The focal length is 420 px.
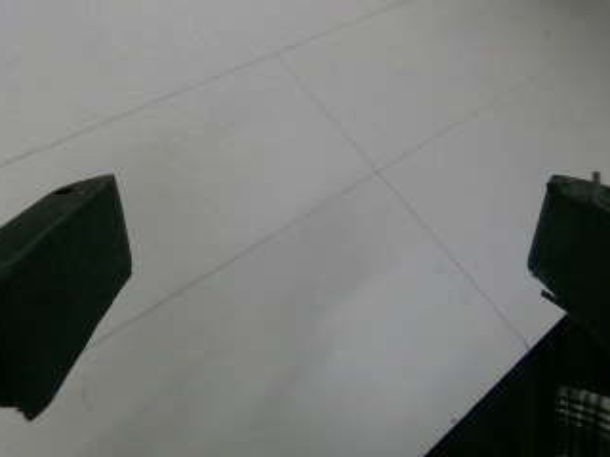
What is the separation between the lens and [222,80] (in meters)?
0.221

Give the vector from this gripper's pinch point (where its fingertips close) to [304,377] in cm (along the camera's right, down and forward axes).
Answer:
(-0.5, 6.4, 5.7)

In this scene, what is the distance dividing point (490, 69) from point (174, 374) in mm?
249

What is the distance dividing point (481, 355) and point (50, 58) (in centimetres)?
25.4

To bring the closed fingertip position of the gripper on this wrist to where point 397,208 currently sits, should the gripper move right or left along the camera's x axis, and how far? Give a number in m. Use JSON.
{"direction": "right", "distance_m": 0.041}

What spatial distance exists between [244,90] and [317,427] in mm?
167

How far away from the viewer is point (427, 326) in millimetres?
182

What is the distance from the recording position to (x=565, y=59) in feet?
0.898

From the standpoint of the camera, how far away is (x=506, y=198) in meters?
0.218

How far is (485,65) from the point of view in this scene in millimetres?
259

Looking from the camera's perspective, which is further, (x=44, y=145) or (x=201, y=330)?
(x=44, y=145)

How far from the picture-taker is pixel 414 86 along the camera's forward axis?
0.793ft

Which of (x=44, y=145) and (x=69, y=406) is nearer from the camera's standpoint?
(x=69, y=406)

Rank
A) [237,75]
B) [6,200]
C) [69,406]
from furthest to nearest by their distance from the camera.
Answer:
[237,75] → [6,200] → [69,406]

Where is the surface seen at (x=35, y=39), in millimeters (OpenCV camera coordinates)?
(-141, -99, 214)

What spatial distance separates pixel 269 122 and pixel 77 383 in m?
0.145

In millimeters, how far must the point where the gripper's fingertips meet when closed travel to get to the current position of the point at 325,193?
95

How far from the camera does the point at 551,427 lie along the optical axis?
0.566 feet

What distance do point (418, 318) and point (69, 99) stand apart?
0.196m

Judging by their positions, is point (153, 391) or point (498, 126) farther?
point (498, 126)

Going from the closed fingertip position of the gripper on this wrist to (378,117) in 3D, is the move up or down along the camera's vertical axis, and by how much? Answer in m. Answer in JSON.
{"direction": "up", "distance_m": 0.057}

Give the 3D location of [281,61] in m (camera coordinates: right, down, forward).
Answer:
(-0.014, -0.094, 0.234)

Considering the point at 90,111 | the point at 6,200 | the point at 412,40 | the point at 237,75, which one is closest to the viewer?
the point at 6,200

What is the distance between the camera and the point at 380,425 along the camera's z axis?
0.530 feet

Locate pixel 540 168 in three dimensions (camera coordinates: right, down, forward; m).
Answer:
(0.132, -0.034, 0.231)

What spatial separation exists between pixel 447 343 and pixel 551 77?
196 millimetres

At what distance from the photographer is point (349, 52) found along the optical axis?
245 mm
